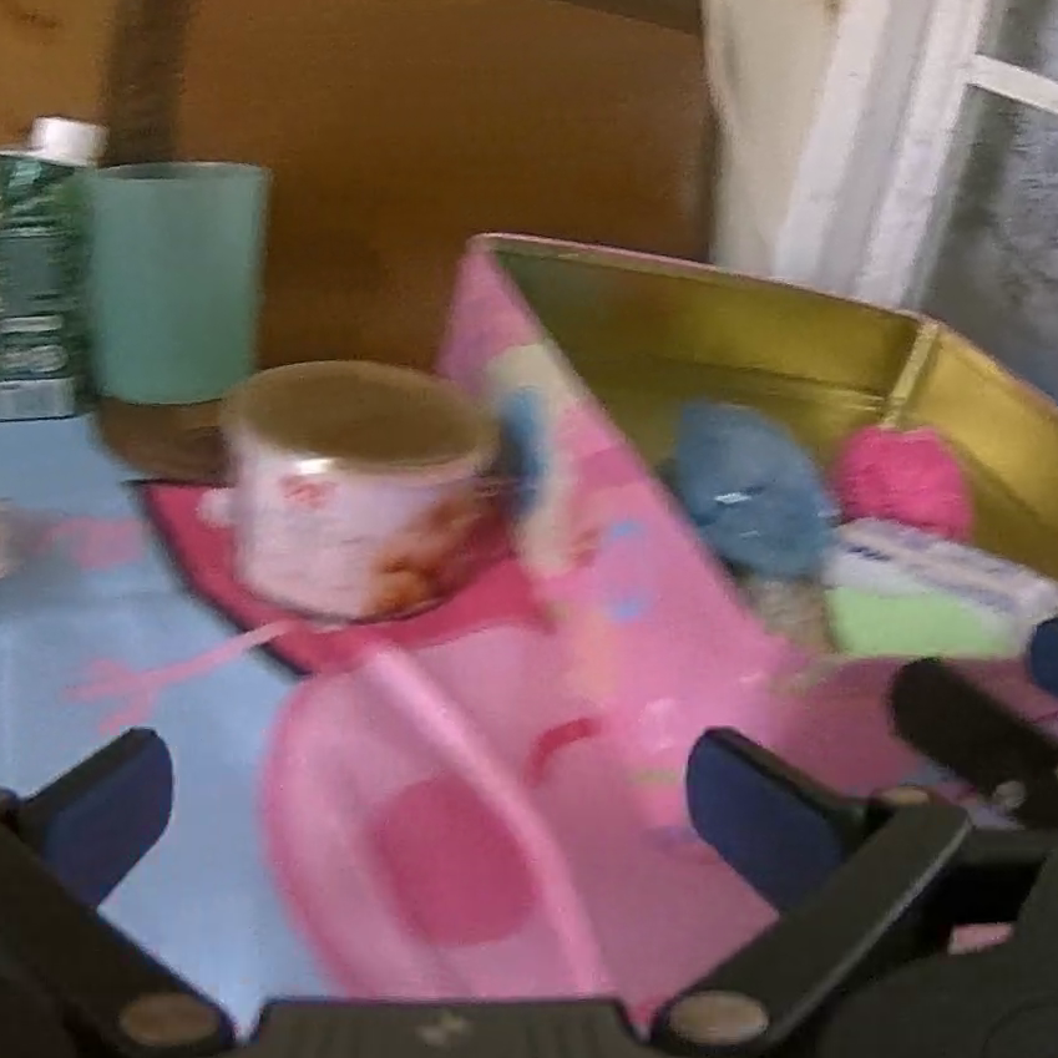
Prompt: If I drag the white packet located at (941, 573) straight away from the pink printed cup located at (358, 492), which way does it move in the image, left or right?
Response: Right.

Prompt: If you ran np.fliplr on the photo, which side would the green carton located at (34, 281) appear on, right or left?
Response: Right.

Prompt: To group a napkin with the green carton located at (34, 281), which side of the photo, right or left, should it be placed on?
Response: Left.

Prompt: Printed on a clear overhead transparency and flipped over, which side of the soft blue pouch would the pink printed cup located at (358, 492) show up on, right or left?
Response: Right.

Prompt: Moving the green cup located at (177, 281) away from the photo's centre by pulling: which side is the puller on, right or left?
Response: Left.

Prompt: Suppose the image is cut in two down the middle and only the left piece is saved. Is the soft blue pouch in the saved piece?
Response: No.

